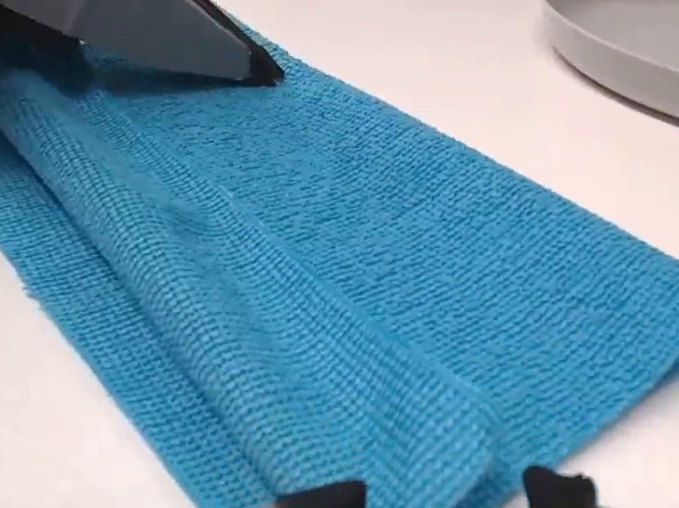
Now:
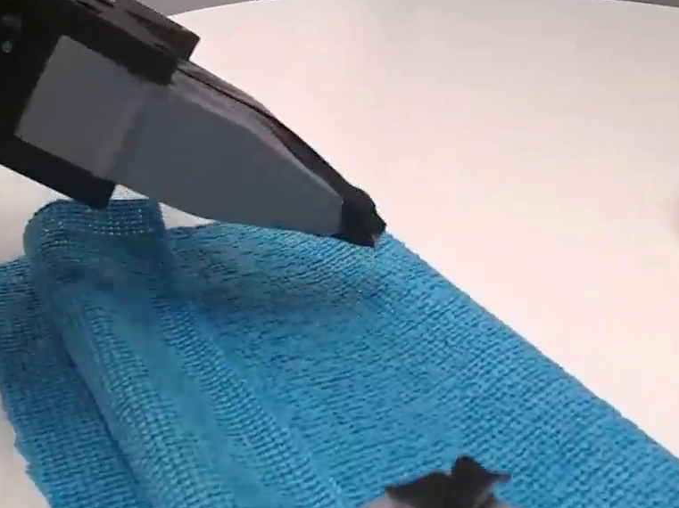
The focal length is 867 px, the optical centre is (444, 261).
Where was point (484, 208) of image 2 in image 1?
[367, 28]
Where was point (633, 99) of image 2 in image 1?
out of view
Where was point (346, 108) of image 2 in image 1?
out of view
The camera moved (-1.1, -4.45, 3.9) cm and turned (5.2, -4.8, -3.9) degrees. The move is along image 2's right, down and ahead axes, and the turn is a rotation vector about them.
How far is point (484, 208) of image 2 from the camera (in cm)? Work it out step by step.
In image 1: (367, 28)
Lens distortion: small
Corrected for the turn = (367, 28) rotated by (-5.2, 4.8, 3.9) degrees = (454, 109)
Parallax in y = 109 - 208 = -99 px
Pixels from centre = 109 - 261 = -152 px
Depth = (focal length · move down - pixels from centre · move ahead) / parallax = (867 · (-4.45) - (-152) · 3.9) / (-99) = (-3858.15 - (-592.8)) / (-99) = -3265.35 / (-99) = 33.0 cm
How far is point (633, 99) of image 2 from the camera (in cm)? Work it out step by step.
In image 1: out of view, so can't triangulate
Depth ≈ 48.3 cm
